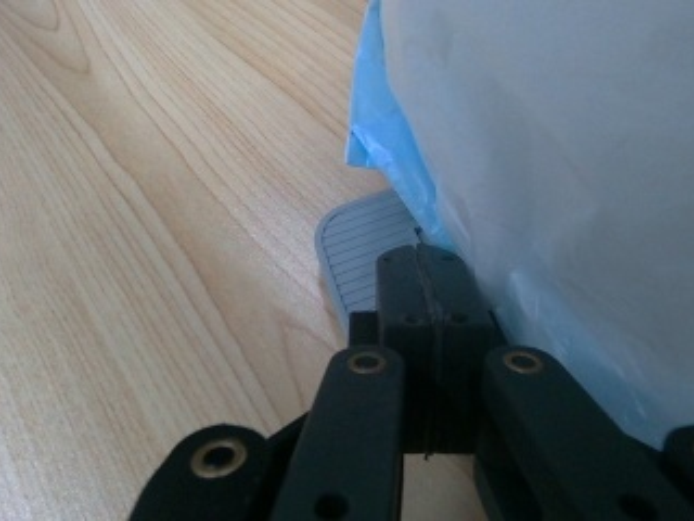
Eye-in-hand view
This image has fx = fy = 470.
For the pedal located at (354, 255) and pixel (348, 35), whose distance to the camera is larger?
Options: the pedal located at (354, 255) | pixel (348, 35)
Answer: pixel (348, 35)
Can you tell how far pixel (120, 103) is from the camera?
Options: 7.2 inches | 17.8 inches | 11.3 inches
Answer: 7.2 inches
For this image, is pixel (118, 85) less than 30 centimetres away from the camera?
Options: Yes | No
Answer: Yes
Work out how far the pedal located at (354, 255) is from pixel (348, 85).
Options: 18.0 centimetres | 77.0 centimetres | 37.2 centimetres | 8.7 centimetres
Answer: 8.7 centimetres
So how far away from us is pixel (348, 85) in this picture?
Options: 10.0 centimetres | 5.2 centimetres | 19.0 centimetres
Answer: 19.0 centimetres
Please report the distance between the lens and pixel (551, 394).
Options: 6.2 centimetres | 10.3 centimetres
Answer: 6.2 centimetres
